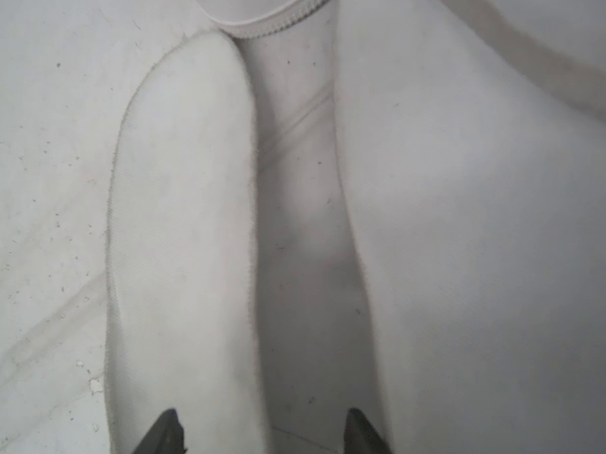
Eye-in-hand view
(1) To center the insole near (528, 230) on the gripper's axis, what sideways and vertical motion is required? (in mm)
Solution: 75 millimetres right / 48 millimetres up.
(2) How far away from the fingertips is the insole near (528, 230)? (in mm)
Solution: 92 millimetres.
